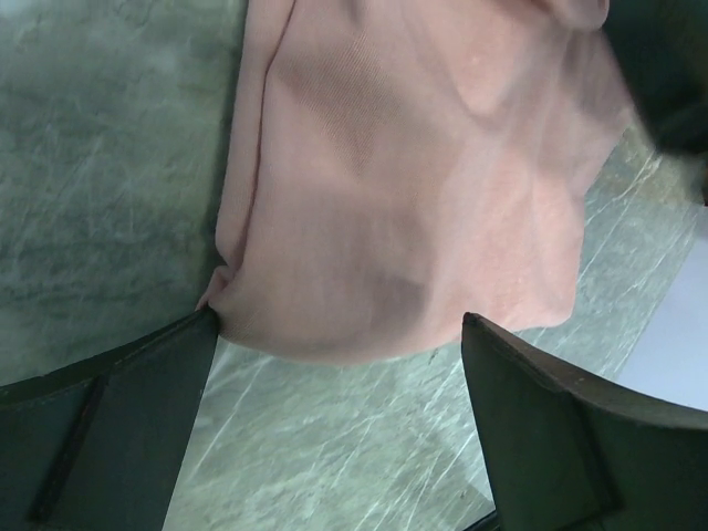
- real distance the surface at (514,122) to the surface at (266,65): 0.114 m
- estimated 3D distance, the surface at (422,117) to the pink t-shirt @ (409,199): 0.029 m
- the surface at (518,344) vs the pink t-shirt @ (409,199) nearer: the surface at (518,344)
- sensor-to-surface at (422,117) distance: 0.148 m
